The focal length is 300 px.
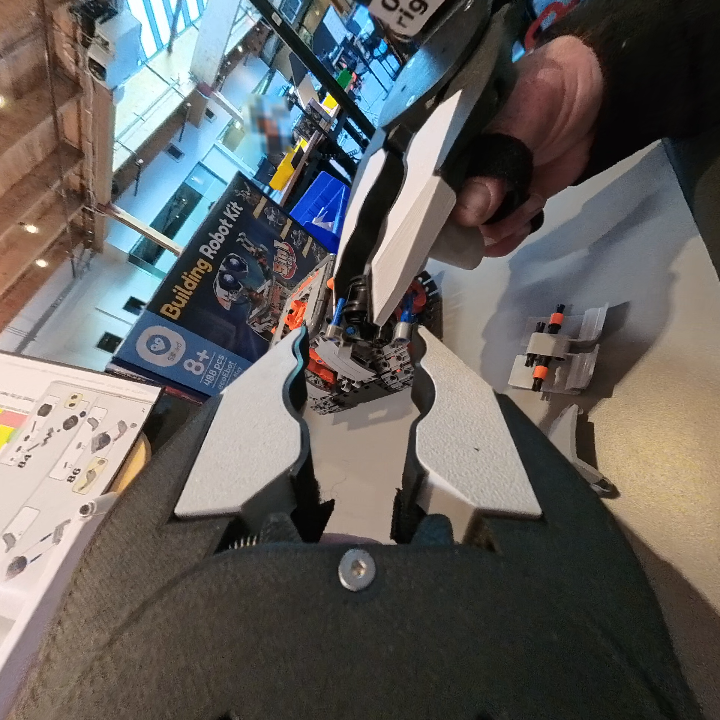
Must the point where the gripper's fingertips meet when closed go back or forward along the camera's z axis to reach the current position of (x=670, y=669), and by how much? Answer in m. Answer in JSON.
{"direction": "back", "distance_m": 0.109}

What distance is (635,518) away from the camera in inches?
5.48

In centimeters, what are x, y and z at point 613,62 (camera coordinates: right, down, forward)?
(12.1, -14.2, 14.4)

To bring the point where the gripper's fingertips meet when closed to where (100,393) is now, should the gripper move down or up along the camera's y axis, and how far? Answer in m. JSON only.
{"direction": "down", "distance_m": 0.051}

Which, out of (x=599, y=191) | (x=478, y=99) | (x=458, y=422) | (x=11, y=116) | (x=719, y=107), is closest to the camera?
(x=458, y=422)

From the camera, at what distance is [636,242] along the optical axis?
0.638ft

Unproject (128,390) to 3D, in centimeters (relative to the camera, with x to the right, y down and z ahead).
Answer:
(-24.9, 3.2, 32.4)

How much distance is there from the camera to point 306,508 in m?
0.293

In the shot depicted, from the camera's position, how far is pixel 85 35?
302.6 cm

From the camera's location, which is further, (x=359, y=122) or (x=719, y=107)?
(x=359, y=122)

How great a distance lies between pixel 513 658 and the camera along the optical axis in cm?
4.0

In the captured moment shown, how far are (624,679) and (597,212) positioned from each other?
279 millimetres

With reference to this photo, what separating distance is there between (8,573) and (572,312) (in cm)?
47.6

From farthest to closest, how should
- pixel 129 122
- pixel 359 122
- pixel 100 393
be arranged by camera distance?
pixel 129 122
pixel 359 122
pixel 100 393

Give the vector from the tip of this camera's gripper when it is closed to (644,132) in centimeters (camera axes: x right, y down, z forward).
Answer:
(15.4, -10.8, 1.2)

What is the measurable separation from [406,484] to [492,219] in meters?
0.181

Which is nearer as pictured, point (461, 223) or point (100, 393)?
point (461, 223)

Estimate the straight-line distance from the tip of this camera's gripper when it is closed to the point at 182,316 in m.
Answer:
0.290

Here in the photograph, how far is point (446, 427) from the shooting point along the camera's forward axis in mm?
80

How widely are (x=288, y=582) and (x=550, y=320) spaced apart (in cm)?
21.5

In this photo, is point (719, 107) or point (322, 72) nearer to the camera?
point (719, 107)

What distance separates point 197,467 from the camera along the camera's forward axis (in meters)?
0.070

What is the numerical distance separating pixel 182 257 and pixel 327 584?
409 millimetres

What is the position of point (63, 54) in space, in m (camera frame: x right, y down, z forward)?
(-3.355, -3.457, 3.419)

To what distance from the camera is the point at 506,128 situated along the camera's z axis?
134mm

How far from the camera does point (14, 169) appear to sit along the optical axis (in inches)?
152.16

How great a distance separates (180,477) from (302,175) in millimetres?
2912
